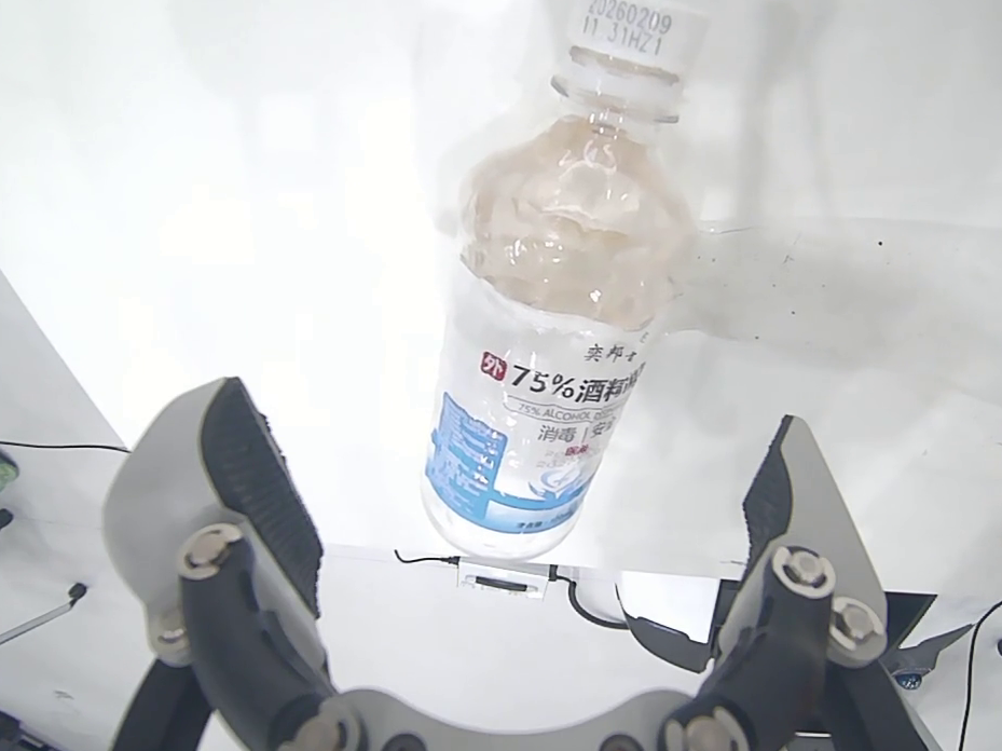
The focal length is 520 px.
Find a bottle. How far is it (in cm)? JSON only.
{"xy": [577, 227], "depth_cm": 12.0}
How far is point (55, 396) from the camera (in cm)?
122.6
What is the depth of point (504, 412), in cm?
14.7
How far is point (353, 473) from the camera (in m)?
0.28
